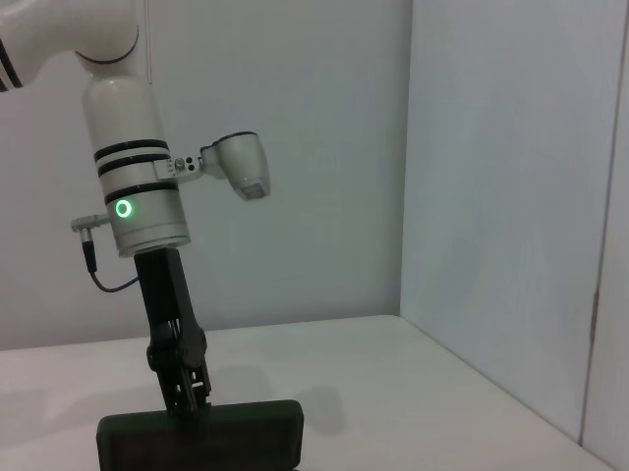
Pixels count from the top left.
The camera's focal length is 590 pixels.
The depth of the spot at pixel [135, 303] is 87.3 cm.
Seen from the camera, the spot at pixel [307, 217] lies at a depth of 92.7 cm.
Measured from the camera, the closer of the spot at pixel [44, 72] and the spot at pixel [392, 282] is the spot at pixel [44, 72].
Looking through the camera, the spot at pixel [8, 284] is about 81.5 cm away.
